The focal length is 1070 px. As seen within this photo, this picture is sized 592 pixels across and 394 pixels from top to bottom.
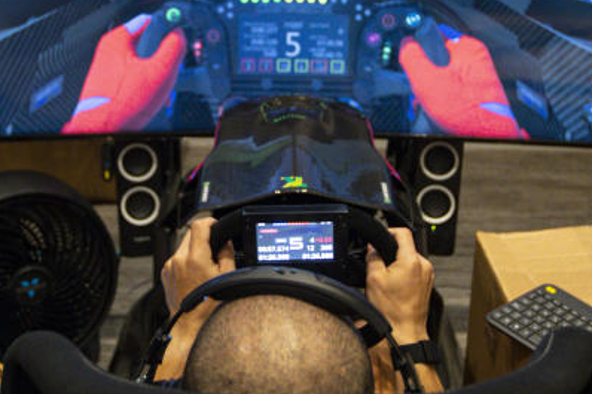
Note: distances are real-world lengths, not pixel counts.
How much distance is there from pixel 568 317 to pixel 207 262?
64 cm

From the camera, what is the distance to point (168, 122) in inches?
93.8

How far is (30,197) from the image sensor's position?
2305 mm

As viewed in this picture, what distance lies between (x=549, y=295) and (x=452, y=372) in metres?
0.35

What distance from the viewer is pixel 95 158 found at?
3407 millimetres

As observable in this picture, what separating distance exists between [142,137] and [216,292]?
1.07m

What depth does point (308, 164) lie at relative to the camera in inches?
79.4

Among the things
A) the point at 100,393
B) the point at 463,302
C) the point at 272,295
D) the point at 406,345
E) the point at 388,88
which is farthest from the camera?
the point at 463,302

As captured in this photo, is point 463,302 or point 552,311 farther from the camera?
point 463,302

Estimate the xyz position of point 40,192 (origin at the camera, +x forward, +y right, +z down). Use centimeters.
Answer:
(230, -55, -1)

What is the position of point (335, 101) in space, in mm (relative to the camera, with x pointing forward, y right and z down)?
(2330, 86, -208)

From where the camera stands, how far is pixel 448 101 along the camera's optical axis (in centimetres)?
235

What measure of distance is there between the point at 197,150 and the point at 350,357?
266cm

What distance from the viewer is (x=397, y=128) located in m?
2.38

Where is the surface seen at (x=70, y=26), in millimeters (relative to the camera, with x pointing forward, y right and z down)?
(2270, -481, -365)

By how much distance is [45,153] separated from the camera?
3.38 meters

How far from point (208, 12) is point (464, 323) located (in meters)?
1.16

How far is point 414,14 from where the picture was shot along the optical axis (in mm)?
2257

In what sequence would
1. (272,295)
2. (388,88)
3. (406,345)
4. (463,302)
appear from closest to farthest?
(272,295), (406,345), (388,88), (463,302)

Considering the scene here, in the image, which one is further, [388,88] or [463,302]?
[463,302]

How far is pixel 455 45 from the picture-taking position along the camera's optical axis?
229 cm

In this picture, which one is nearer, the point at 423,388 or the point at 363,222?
the point at 423,388

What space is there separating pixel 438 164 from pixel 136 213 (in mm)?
723
